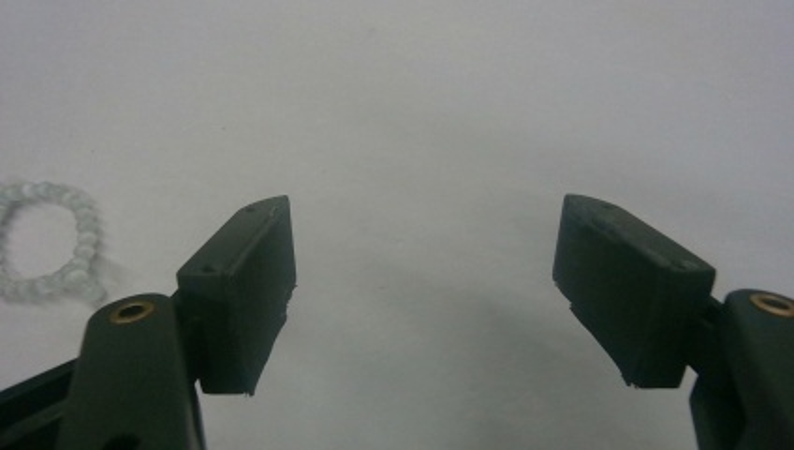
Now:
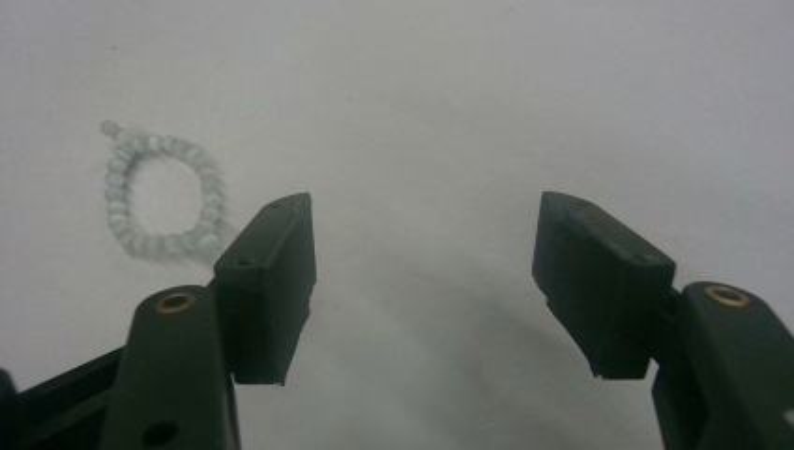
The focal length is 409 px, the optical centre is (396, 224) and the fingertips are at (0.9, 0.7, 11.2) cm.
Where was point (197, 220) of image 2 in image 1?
[70, 259]
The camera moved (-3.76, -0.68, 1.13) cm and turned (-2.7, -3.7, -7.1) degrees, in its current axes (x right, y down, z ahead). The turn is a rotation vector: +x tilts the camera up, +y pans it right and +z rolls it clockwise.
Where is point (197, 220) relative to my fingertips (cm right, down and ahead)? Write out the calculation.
Same point in image 1: (70, 259)
Lens distortion: small
With the camera's turn undone = (70, 259) rotated by (2.7, 3.7, 7.1) degrees = (111, 202)
Shift in x = 111 - 197 = -86 px
Pixels from centre = 111 - 396 = -285 px
Depth = (focal length * move right - pixels from centre * move ahead) / shift = (409 * (-3.76) - (-285) * 1.13) / (-86) = (-1537.84 - (-322.05)) / (-86) = -1215.79 / (-86) = 14.1 cm
Right of the camera = (x - centre x) * depth / focal length = (197 - 396) * 14.1 / 409 = -6.9 cm
Down from the camera = (y - centre y) * depth / focal length = (220 - 224) * 14.1 / 409 = -0.1 cm
Offset = (right, down, depth) - fingertips = (-6.9, -0.1, 14.1) - (0.9, 0.7, 11.2) = (-7.8, -0.8, 2.9) cm
Between the fingers? no
